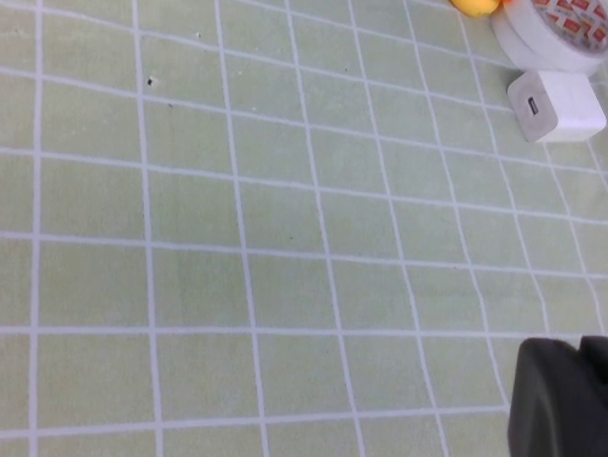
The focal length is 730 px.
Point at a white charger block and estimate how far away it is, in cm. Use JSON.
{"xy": [557, 109], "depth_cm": 48.6}
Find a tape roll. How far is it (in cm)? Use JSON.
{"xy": [557, 16], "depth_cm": 56.5}
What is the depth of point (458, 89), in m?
0.491
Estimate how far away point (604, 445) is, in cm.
8.1
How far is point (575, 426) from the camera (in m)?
0.085
